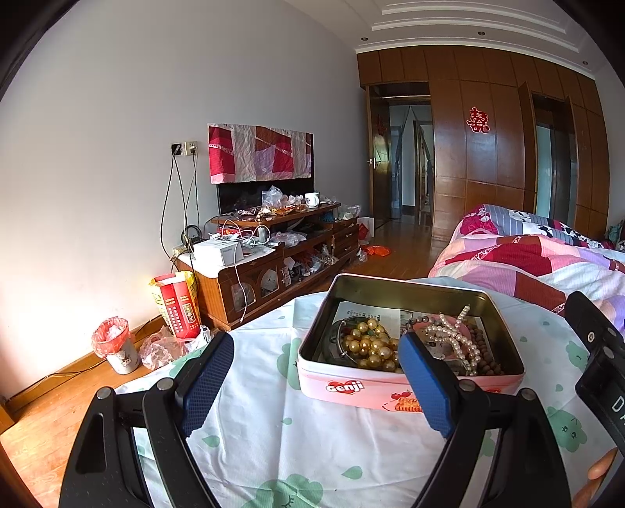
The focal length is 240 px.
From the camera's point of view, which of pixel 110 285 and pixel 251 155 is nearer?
pixel 110 285

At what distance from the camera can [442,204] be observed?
261.5 cm

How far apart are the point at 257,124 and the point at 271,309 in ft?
4.227

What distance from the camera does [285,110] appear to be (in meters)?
1.641

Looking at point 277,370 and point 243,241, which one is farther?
point 243,241

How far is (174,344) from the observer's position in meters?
0.953

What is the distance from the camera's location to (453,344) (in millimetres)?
197

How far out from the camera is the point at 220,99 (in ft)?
3.860

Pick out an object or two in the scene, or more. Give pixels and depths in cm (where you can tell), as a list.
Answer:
- pearl strand [454,336]
- open pink tin [351,387]: 16.6 cm

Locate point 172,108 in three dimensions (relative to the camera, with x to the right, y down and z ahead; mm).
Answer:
(-815, -925, 959)

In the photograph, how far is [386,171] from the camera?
3.346 m

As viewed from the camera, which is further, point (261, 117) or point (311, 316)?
point (261, 117)

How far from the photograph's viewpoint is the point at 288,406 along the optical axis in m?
0.175

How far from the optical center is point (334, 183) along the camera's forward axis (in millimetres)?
2342

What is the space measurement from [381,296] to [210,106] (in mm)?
1548

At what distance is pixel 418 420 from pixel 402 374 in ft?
0.174

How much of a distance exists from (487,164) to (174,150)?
3.025 metres

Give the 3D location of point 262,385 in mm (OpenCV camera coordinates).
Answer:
(-47, 104, 193)
